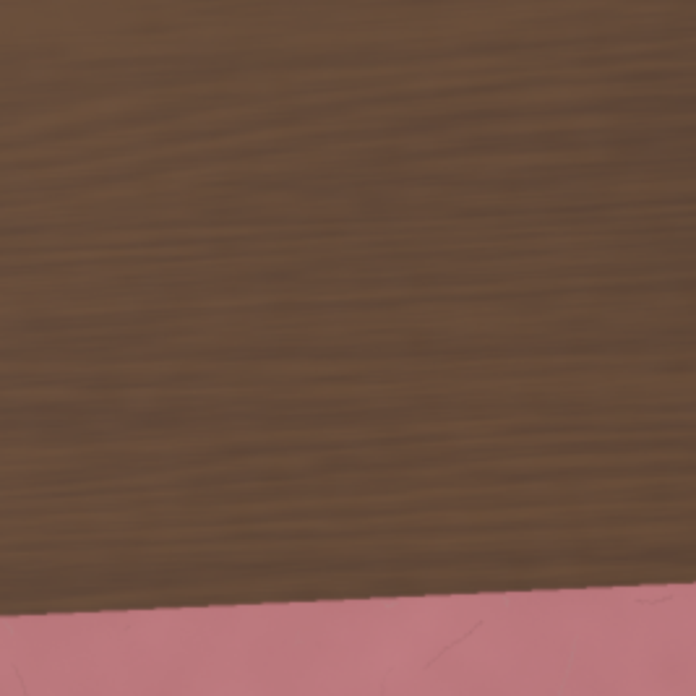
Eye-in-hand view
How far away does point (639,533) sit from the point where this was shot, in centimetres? around 20.0 centimetres
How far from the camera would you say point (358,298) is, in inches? around 7.3 inches
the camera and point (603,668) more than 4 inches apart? yes
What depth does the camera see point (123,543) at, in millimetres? around 198 millimetres
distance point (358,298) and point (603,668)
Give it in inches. around 3.3 inches
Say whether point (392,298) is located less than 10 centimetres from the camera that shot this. no
